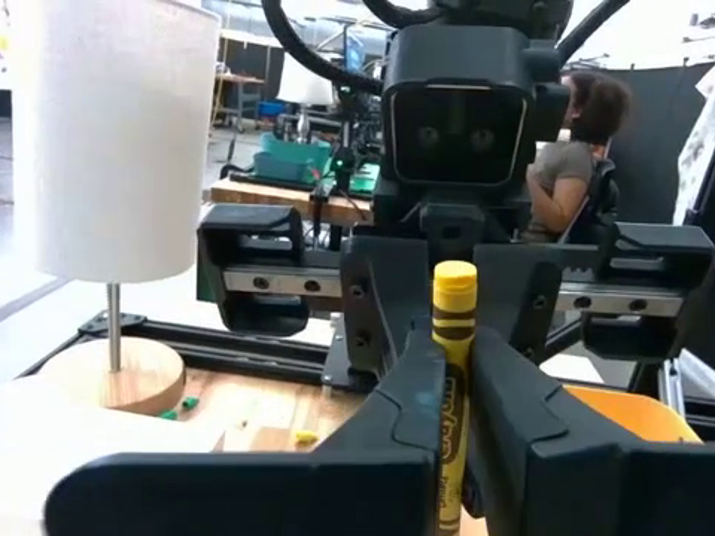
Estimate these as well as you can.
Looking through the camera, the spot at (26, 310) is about 248.5 cm away.
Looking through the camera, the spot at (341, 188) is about 179.0 cm away.
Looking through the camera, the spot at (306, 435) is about 54.0 cm away.
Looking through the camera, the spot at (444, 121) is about 16.1 cm away.
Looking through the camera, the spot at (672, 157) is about 300.7 cm away.
